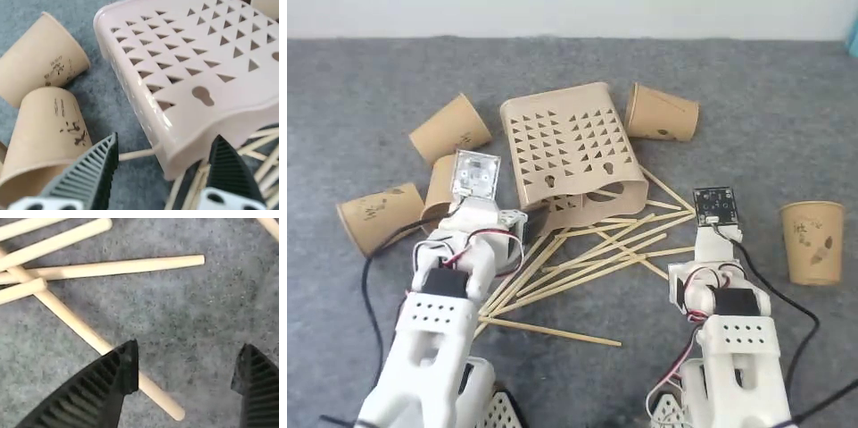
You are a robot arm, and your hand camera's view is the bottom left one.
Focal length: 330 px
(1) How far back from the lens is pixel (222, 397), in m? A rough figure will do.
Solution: 0.15
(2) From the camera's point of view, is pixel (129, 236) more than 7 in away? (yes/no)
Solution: no
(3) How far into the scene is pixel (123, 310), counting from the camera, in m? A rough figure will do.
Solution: 0.15
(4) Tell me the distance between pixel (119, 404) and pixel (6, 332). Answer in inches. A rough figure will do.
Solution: 3
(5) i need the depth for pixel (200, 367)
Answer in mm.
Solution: 151
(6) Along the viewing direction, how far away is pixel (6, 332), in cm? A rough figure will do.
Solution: 16
